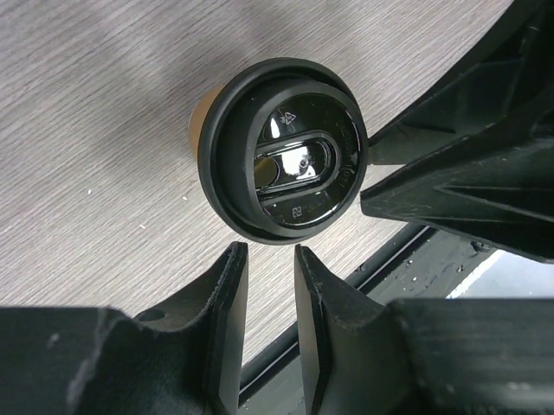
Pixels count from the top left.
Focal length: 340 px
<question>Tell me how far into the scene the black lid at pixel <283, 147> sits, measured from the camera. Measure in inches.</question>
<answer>5.7 in</answer>
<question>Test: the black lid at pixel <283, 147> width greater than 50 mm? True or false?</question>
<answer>true</answer>
